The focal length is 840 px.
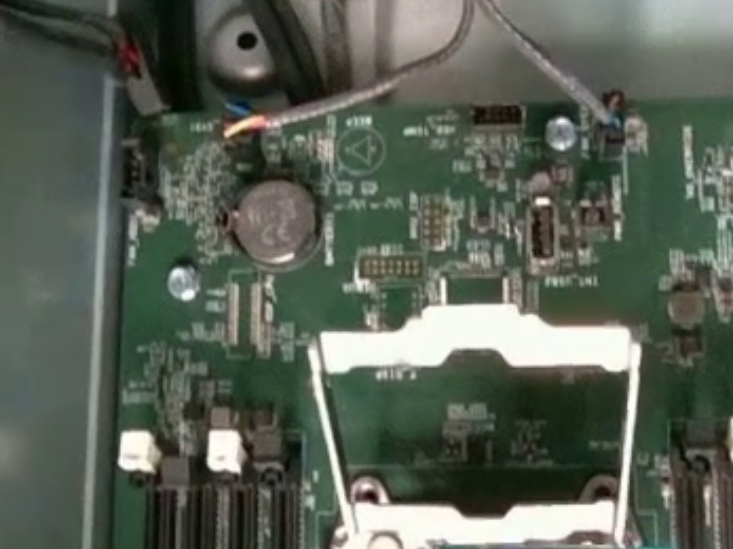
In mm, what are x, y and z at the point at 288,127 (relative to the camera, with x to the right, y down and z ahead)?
(-19, -37, 217)

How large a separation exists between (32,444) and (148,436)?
0.077ft

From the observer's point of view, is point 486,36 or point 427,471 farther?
point 486,36

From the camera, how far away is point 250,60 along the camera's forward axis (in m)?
0.23

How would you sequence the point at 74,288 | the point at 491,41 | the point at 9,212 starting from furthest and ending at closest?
the point at 491,41
the point at 74,288
the point at 9,212

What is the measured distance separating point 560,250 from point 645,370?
0.116 ft

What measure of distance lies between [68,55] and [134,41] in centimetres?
3.4

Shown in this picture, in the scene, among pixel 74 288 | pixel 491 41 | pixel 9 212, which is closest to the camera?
pixel 9 212

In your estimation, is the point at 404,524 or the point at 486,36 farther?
the point at 486,36

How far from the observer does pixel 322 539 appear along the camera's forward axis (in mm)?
200

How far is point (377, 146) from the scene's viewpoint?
212 millimetres

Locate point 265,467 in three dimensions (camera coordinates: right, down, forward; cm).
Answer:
(-2.2, 4.3, 18.9)

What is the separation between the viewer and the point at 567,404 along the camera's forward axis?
0.20 m

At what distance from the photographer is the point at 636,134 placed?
7.89 inches

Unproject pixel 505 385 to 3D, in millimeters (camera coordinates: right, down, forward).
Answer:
(34, 27, 198)

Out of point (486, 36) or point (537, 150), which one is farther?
point (486, 36)

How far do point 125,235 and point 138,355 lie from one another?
0.03 meters

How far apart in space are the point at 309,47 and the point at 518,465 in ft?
0.41

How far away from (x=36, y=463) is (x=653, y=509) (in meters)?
0.14

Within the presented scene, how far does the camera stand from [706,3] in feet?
0.71

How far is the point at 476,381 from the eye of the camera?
0.20 m

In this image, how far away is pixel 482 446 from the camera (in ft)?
0.65

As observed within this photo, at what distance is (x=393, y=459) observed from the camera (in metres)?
0.20
